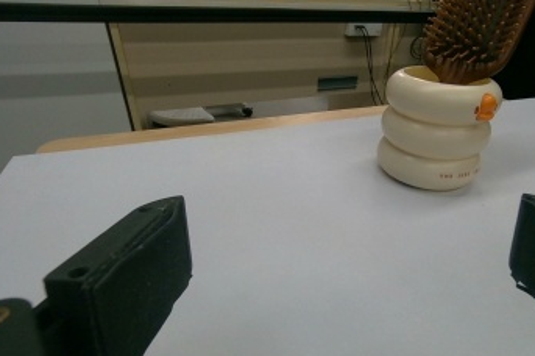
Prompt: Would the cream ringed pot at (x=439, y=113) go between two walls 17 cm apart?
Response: Yep

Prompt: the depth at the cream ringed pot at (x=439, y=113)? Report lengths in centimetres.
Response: 28.2 cm

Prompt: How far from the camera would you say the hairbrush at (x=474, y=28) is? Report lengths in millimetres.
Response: 290 mm

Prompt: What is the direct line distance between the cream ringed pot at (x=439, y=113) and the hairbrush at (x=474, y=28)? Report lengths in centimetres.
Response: 8.3 cm

